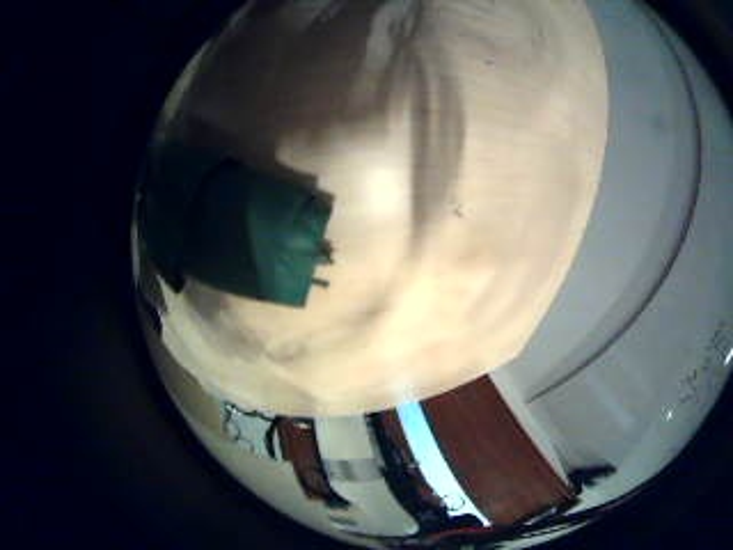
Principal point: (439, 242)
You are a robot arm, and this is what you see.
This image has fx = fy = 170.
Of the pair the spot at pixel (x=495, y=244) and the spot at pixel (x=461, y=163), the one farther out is the spot at pixel (x=495, y=244).
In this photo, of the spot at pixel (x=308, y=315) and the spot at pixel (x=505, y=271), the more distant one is the spot at pixel (x=505, y=271).
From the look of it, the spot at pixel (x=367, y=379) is 119mm from the camera.
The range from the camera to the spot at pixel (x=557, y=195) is 102mm.
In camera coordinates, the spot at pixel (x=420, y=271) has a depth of 84mm.
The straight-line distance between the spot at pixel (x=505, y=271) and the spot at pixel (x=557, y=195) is 64mm.
